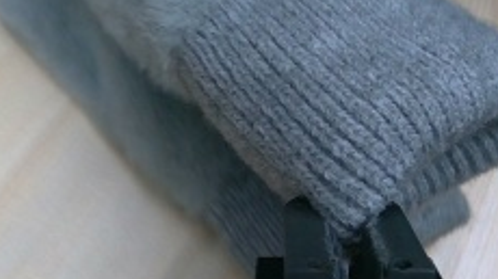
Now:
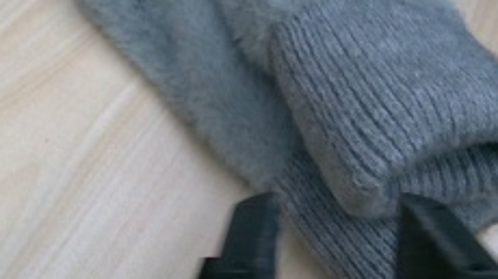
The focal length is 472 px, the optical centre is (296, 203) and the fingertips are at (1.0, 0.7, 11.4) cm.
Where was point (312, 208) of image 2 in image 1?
[247, 237]
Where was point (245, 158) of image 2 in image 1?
[176, 187]
